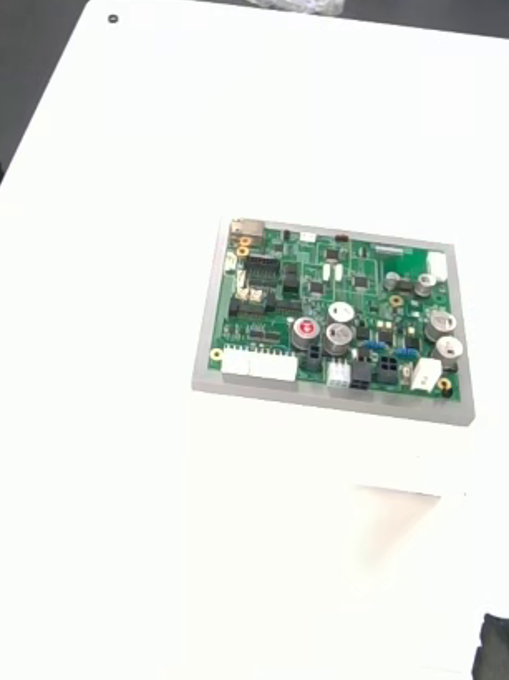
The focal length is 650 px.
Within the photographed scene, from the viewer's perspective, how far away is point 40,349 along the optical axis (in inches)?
24.37

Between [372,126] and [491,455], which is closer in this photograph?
[491,455]

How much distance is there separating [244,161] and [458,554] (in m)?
0.51

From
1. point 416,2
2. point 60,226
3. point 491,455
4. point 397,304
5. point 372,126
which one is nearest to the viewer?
point 397,304

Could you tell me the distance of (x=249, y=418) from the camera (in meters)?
0.48

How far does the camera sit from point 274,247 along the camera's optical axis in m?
0.53

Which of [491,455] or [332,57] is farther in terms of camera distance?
[332,57]

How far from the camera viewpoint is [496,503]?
57.2 centimetres

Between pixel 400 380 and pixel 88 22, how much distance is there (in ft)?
2.59

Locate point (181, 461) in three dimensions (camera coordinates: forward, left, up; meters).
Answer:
(0.565, 0.064, -0.106)

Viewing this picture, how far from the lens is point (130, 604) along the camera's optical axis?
49.3cm

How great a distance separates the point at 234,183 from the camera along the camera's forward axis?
0.78 metres

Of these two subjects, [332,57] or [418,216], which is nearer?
[418,216]

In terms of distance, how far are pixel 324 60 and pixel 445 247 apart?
525mm

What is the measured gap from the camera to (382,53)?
97.4cm

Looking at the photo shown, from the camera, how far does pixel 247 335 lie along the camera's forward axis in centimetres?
47.5

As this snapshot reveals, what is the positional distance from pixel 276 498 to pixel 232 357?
158mm

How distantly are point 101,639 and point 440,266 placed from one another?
39.0 centimetres

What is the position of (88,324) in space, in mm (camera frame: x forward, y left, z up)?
(641, 165, 16)

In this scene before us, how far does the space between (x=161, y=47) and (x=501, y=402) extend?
0.68 m

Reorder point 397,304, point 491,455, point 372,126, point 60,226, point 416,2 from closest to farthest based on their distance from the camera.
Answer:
point 397,304, point 491,455, point 60,226, point 372,126, point 416,2

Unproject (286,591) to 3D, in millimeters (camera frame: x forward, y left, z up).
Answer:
(511, -25, -198)

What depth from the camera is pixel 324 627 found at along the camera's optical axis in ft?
1.63
